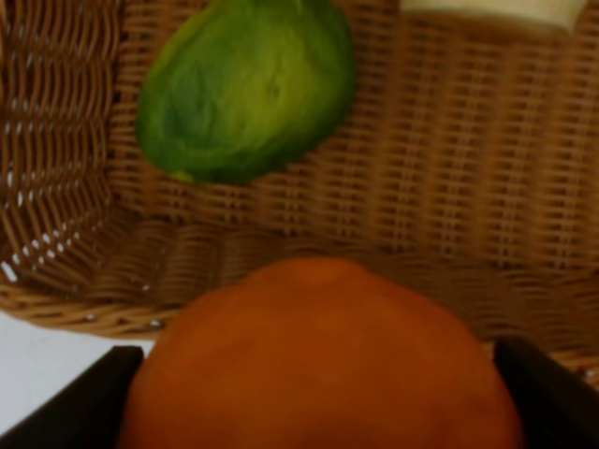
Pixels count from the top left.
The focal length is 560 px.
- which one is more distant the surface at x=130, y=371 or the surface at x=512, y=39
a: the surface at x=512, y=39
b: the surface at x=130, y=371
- a
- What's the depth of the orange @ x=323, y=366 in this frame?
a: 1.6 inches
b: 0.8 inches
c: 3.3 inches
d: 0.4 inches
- c
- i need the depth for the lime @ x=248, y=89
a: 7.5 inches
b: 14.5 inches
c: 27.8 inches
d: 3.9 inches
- a
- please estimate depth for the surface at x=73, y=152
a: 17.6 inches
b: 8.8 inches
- b
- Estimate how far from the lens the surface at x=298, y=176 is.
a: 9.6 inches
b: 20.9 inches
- a
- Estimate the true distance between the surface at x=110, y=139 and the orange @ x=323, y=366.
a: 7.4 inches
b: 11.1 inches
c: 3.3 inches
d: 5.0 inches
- a
